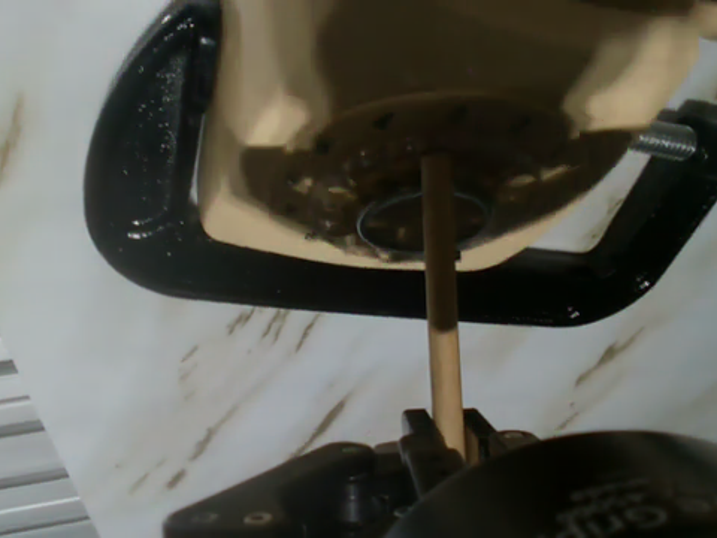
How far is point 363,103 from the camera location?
7.52 inches

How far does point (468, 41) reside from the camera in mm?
179

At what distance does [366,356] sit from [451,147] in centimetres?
20.6

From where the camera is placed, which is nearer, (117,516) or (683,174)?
(683,174)

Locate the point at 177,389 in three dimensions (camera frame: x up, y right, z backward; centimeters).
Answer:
(-6.8, -10.2, -37.5)

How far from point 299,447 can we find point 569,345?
0.18 m

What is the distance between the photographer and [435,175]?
0.21 meters

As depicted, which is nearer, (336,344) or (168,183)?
(168,183)

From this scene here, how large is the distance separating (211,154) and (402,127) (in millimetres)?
87

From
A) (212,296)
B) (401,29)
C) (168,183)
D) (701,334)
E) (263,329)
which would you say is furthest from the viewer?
(701,334)

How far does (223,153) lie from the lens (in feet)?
0.77

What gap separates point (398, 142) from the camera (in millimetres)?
204

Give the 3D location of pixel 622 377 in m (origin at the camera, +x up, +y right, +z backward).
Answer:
(-0.072, 0.174, -0.457)

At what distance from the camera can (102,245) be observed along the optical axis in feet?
0.96

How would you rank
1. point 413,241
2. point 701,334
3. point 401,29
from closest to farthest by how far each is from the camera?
point 401,29 < point 413,241 < point 701,334

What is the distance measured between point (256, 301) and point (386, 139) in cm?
15.5

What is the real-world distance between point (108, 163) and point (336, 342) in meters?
0.17

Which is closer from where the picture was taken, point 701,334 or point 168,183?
point 168,183

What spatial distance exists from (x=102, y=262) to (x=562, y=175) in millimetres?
207

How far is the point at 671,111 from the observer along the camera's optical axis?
0.32 meters

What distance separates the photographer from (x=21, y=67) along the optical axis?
25.0cm

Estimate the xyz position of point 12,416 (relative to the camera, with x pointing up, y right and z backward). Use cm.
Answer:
(-8.1, -18.9, -36.3)

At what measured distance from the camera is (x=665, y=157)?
33.1 cm
